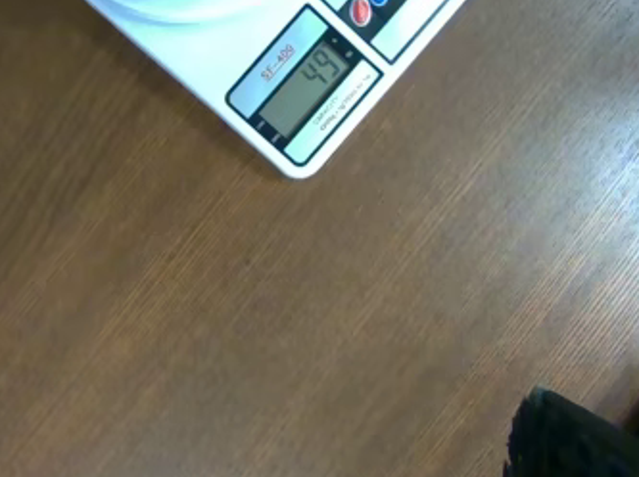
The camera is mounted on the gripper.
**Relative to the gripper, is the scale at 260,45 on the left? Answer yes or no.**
no

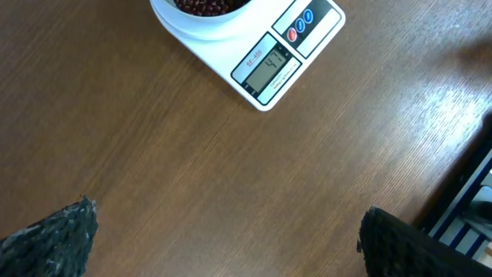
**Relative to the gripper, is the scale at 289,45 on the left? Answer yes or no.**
no

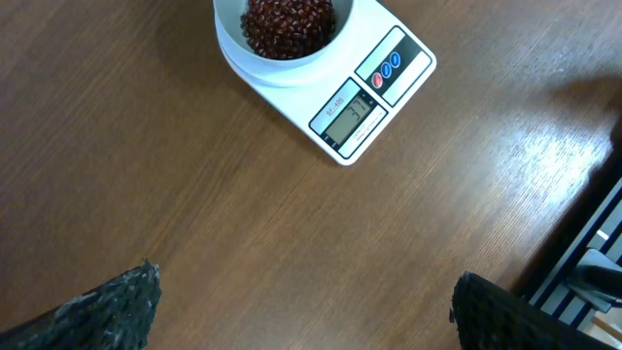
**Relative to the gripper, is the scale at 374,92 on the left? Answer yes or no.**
no

